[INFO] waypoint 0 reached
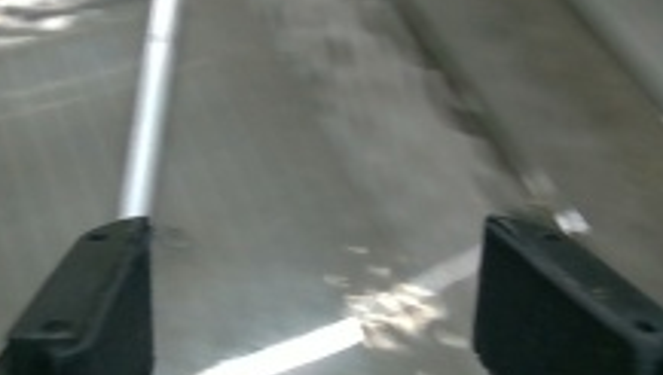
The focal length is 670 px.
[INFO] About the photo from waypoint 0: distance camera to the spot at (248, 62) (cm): 27
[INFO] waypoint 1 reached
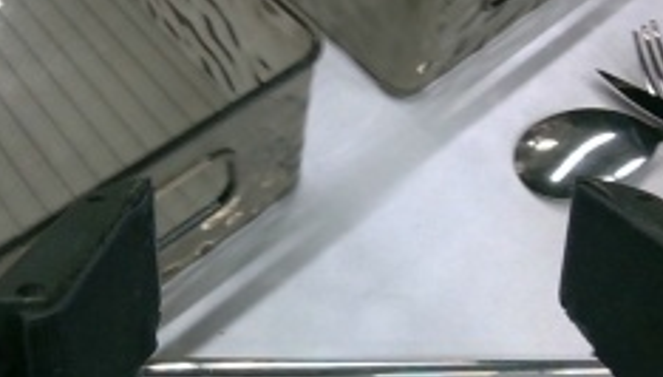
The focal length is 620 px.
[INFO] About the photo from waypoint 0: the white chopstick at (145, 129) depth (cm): 24
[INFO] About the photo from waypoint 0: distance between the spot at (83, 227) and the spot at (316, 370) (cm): 9
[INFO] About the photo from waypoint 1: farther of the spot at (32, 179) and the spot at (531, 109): spot at (531, 109)
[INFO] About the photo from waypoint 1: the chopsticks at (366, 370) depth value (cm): 20
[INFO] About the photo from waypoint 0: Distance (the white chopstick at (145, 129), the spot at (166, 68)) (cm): 3
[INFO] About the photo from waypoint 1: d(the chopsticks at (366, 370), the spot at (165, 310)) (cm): 7
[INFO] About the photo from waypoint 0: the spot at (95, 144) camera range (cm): 23
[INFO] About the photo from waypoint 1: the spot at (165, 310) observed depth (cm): 20
